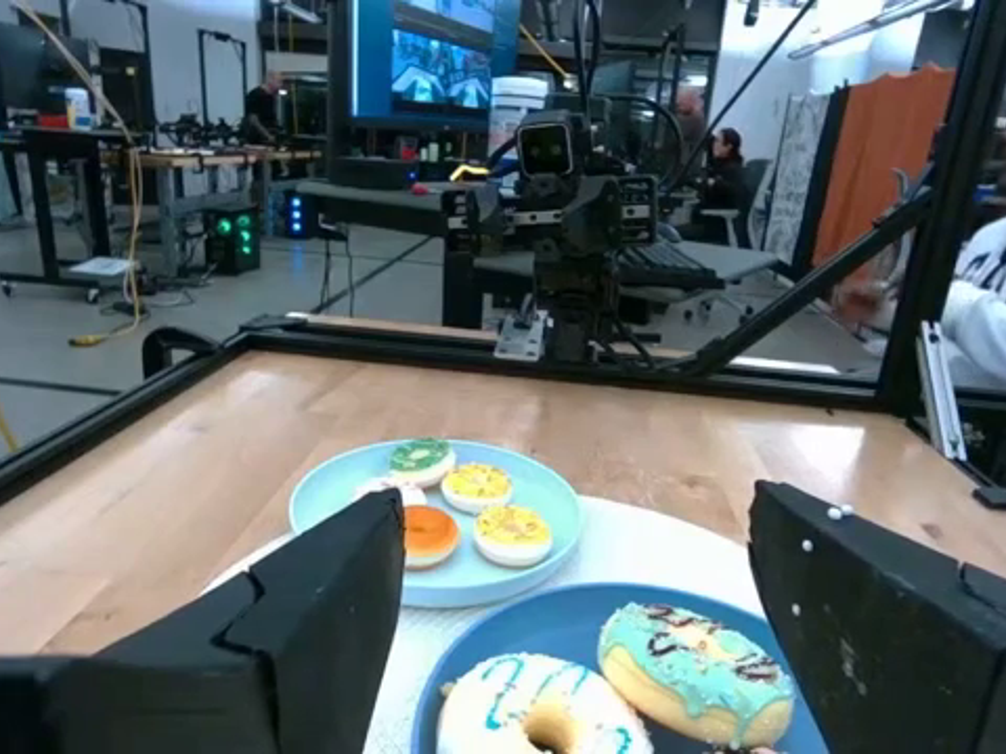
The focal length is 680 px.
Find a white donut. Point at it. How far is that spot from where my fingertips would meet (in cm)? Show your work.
Where the fingertips would meet: pixel (571, 502), depth ≈ 11.0 cm
White donut: pixel (529, 704), depth ≈ 26.2 cm
Forward = object depth - fingertip depth = 26.2 - 11.0 = 15.2 cm
Right of the fingertips ≈ -0.2 cm
Down from the fingertips ≈ 10.6 cm
Distance = √(forward² + right² + down²) = √(15.2² + (-0.2)² + 10.6²) = 18.5 cm
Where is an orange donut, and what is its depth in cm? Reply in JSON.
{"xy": [430, 526], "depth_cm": 41.9}
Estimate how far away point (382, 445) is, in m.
0.510
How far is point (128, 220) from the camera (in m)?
4.327
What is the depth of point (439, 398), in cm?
67.9
